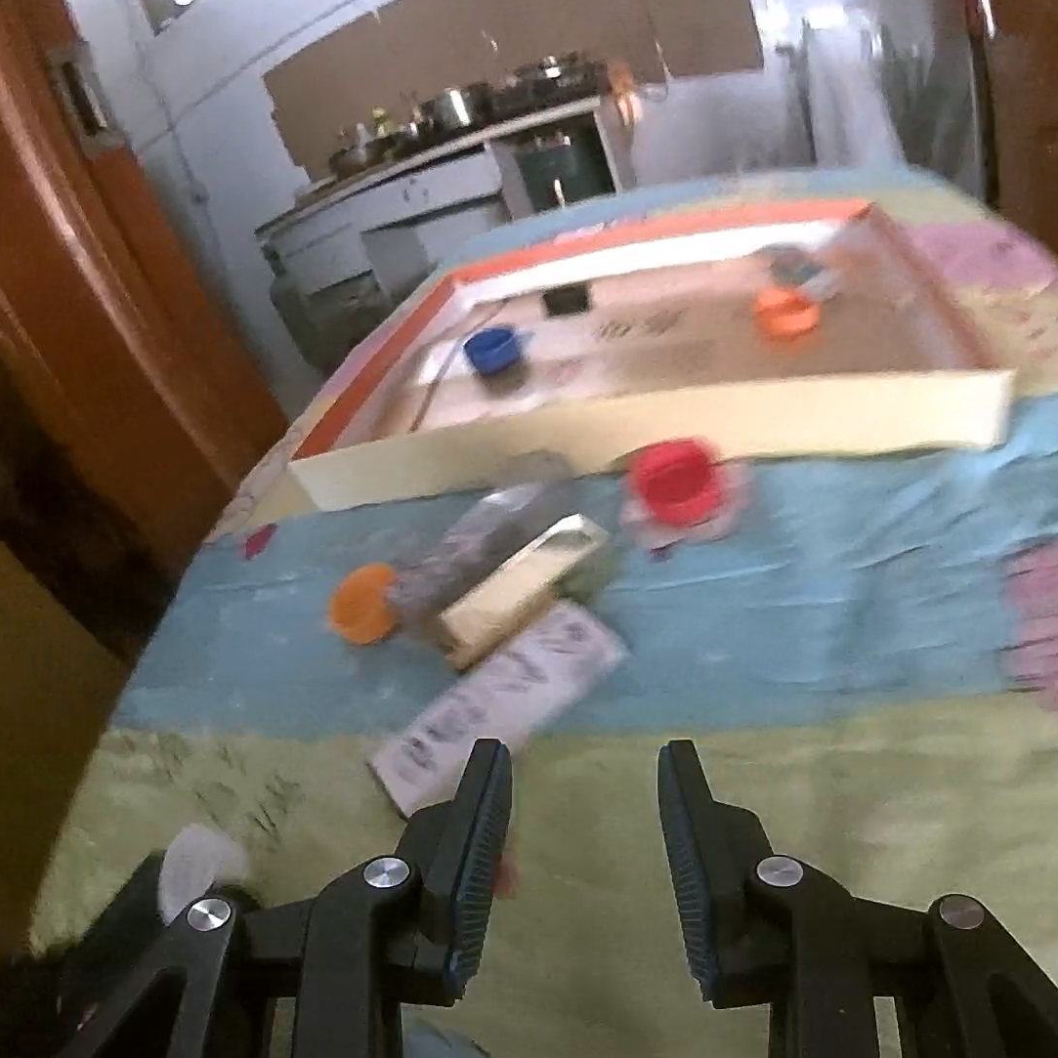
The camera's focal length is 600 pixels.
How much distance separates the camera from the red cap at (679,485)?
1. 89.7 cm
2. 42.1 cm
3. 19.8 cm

3. 19.8 cm

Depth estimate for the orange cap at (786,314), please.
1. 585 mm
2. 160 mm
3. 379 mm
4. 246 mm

4. 246 mm

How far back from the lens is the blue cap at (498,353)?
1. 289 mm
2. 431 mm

1. 289 mm

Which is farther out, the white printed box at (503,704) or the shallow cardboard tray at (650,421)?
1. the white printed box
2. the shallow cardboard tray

2. the shallow cardboard tray

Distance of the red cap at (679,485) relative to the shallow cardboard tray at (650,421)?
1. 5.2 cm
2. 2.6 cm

2. 2.6 cm

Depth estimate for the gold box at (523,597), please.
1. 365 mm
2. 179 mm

2. 179 mm

